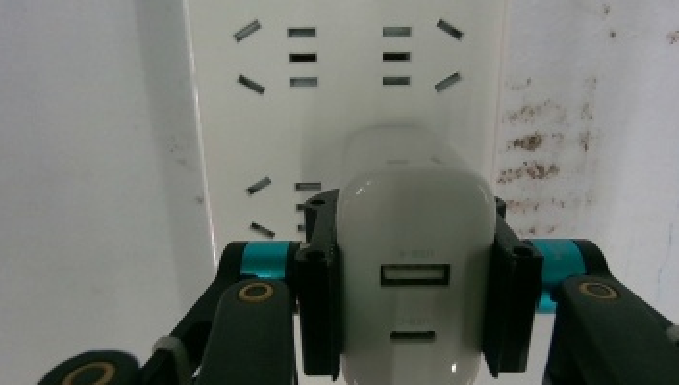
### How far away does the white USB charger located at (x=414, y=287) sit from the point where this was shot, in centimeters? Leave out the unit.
8.3

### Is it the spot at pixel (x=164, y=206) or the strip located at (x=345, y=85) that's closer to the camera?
strip located at (x=345, y=85)

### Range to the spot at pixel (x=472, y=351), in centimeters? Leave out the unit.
8.7

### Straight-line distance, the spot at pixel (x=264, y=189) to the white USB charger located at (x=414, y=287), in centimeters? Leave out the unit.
5.9

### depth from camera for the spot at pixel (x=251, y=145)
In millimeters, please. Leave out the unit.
122

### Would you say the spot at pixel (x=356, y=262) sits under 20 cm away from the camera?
yes

